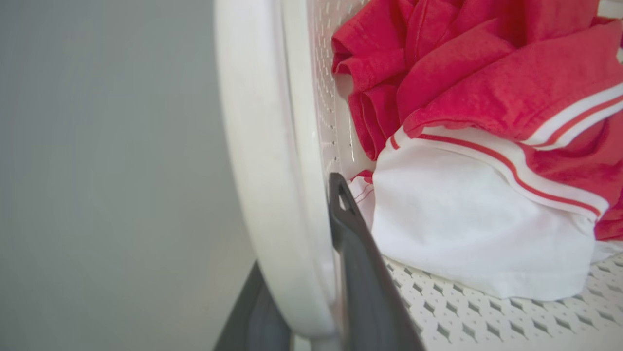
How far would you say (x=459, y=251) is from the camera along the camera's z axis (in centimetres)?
13.6

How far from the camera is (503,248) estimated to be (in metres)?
0.13

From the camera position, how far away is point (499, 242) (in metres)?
0.13

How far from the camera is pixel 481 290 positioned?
5.17 inches
